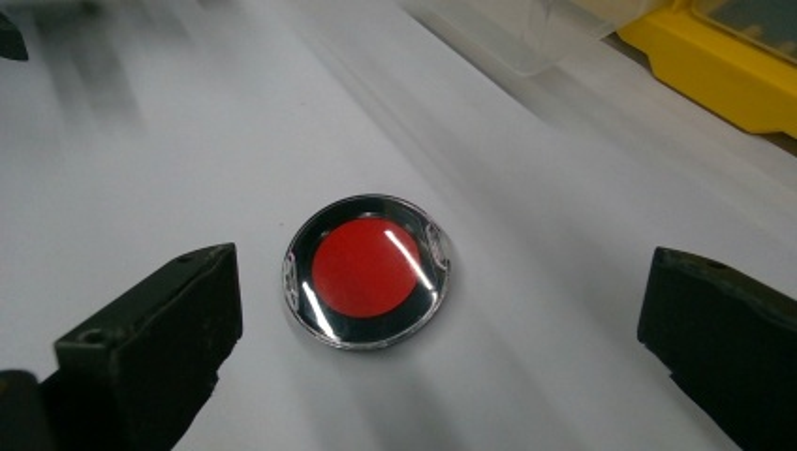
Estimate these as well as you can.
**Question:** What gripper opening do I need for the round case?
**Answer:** Approximately 2 in

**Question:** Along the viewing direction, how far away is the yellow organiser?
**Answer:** Approximately 7 in

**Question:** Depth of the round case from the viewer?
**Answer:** Approximately 6 in

